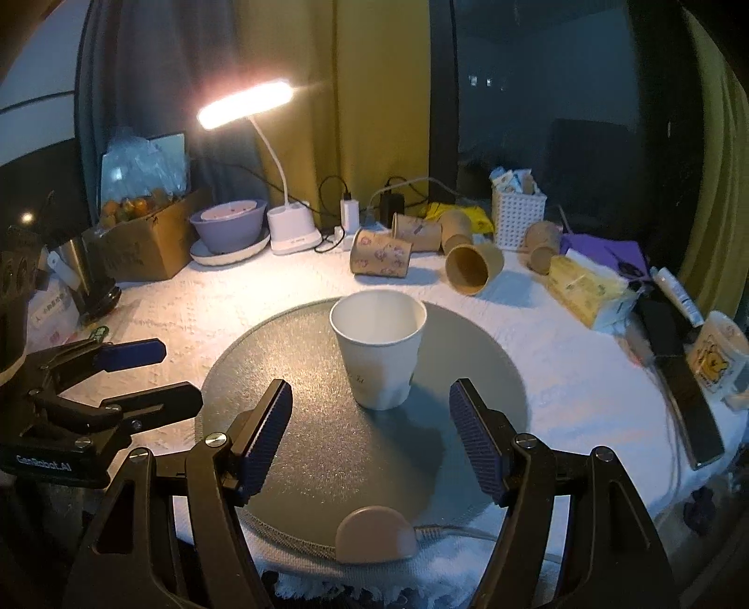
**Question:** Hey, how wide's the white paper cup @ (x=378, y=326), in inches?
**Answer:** 2.3 inches

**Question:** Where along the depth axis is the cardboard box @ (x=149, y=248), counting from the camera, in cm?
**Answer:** 41.1 centimetres

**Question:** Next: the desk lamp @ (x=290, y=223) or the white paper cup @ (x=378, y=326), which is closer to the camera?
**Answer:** the white paper cup

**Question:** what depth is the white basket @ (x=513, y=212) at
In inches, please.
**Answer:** 18.6 inches

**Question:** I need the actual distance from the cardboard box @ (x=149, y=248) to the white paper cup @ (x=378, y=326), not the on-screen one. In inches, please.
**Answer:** 18.4 inches

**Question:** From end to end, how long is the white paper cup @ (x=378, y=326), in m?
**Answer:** 0.097 metres

